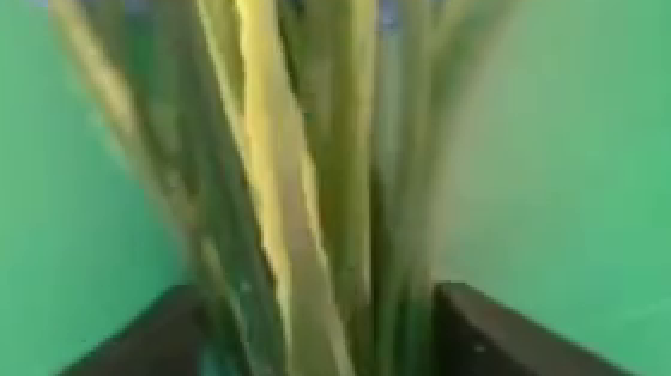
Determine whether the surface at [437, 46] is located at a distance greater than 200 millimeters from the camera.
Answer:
No
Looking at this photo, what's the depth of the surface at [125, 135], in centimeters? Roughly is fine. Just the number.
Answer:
11
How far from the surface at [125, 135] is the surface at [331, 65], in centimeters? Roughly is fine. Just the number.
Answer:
3
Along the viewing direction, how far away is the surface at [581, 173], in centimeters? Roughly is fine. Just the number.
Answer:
12
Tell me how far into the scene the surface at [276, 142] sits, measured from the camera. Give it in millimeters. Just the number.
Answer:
97
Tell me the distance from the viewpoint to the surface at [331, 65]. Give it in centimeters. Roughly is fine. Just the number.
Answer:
10
